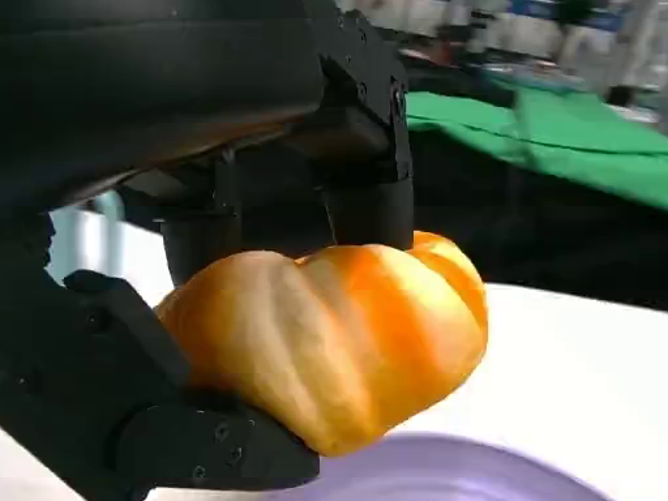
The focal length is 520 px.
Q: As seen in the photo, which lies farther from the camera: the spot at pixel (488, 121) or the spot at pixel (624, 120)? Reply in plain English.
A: the spot at pixel (624, 120)
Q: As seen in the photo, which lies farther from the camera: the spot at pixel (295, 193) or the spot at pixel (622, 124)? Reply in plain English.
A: the spot at pixel (622, 124)
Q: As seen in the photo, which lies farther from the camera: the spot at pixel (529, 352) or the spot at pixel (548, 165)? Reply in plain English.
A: the spot at pixel (548, 165)
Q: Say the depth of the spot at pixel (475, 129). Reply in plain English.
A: Around 665mm.
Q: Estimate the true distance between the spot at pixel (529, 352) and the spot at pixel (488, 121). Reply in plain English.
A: That's roughly 431mm.
